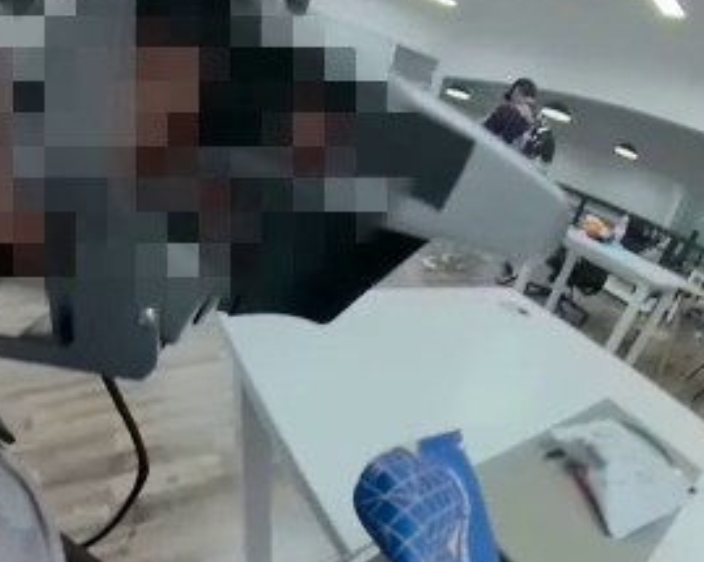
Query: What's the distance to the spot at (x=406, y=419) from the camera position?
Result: The spot at (x=406, y=419) appears at a camera distance of 13.7 inches.
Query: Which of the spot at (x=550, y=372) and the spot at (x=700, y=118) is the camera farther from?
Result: Seen from the camera, of the spot at (x=550, y=372) and the spot at (x=700, y=118) the further one is the spot at (x=700, y=118).
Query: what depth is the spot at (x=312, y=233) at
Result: In this image, the depth of the spot at (x=312, y=233) is roughly 5.3 inches.
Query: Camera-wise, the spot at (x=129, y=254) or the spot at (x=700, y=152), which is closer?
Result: Depth-wise, of the spot at (x=129, y=254) and the spot at (x=700, y=152), the nearer is the spot at (x=129, y=254).
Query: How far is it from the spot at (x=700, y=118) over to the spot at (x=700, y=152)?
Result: In the real scene, the spot at (x=700, y=118) and the spot at (x=700, y=152) are separated by 42.8 inches, point to point.
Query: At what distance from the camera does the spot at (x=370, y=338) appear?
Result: In this image, the depth of the spot at (x=370, y=338) is roughly 18.9 inches.
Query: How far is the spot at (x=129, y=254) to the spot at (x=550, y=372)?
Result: The direct distance between the spot at (x=129, y=254) and the spot at (x=550, y=372) works out to 20.7 inches.
